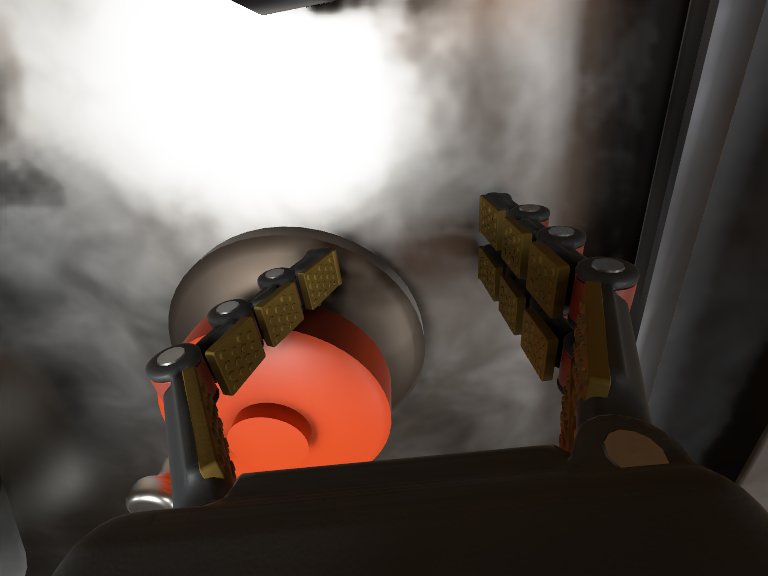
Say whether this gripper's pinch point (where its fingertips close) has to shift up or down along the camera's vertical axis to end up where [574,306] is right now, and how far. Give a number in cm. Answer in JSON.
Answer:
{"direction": "down", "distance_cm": 1.8}

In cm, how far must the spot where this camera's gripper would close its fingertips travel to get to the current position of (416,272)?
3.5

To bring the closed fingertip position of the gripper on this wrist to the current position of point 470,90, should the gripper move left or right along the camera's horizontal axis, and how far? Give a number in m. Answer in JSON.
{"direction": "right", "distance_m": 0.036}

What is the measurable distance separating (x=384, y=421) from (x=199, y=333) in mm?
91

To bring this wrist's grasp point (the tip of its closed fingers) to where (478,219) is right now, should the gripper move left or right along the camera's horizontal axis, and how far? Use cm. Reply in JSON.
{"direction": "right", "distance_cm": 4.7}

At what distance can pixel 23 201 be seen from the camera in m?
0.182

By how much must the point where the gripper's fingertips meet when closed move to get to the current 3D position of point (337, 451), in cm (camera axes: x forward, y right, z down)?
(0.8, -2.4, 9.3)

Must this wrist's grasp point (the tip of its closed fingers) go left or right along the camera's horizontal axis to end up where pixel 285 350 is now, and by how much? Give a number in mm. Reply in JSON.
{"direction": "left", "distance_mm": 41}

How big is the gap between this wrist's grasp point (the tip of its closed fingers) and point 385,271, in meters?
0.019

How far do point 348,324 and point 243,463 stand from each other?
92mm

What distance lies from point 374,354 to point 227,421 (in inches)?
2.91

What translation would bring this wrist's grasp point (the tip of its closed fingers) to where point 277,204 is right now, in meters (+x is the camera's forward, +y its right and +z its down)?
(0.012, -0.055, -0.030)

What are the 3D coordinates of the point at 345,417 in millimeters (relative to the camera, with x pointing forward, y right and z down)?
(164, -18, 59)

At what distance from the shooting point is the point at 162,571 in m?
0.042

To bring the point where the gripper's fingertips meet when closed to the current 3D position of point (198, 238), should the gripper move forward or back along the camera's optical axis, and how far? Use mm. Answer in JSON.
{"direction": "forward", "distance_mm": 22}

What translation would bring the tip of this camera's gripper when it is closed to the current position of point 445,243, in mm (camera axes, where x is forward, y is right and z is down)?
(22, 31, -11)

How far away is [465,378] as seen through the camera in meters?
0.238

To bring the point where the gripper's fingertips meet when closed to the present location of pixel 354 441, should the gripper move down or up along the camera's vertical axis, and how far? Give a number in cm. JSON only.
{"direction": "down", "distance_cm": 8.6}

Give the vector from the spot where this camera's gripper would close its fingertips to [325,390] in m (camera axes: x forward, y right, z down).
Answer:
(-0.013, -0.027, 0.057)

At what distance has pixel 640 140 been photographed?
0.536 ft
